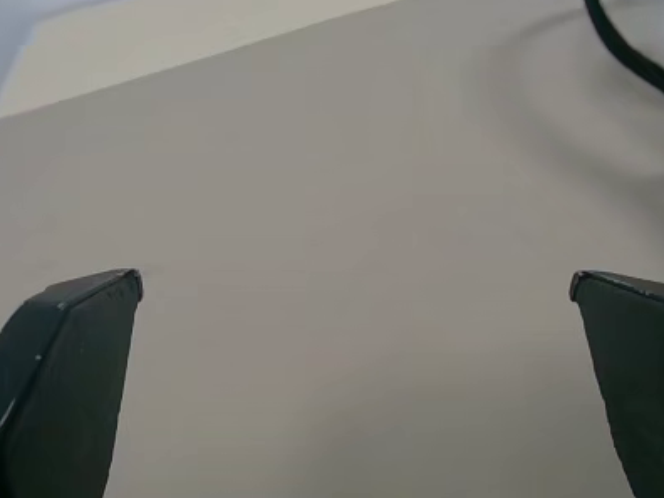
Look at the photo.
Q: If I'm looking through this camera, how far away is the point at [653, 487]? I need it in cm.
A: 8.3
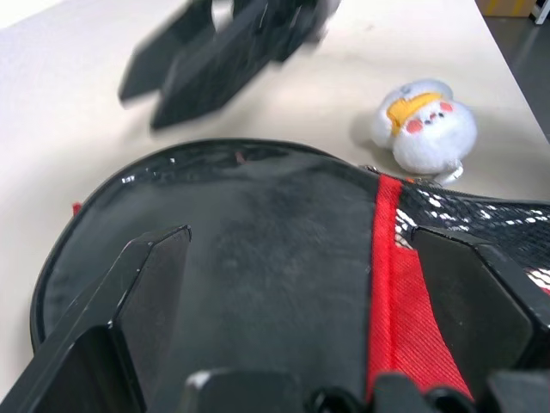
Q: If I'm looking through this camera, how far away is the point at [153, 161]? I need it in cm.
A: 22.0
